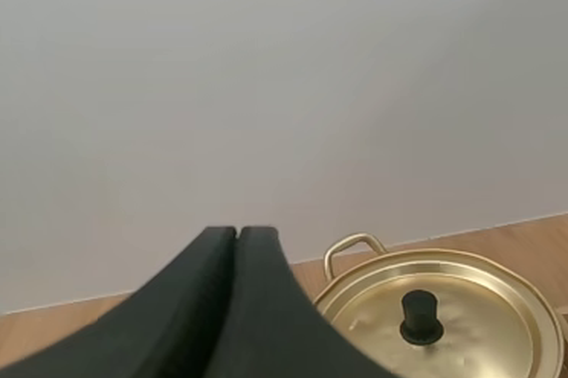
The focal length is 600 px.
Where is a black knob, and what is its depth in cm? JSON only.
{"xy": [420, 326], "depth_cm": 37.1}
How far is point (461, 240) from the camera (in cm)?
58.7
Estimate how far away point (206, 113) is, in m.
0.534
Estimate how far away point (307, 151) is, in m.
0.554
